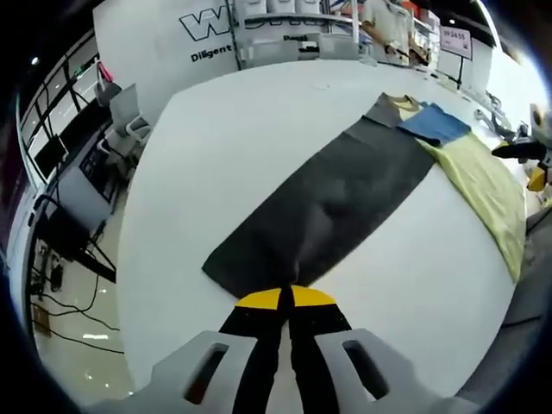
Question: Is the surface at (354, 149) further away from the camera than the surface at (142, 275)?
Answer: yes

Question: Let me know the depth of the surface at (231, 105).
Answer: 37.5cm

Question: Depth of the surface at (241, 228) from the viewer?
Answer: 16.4cm

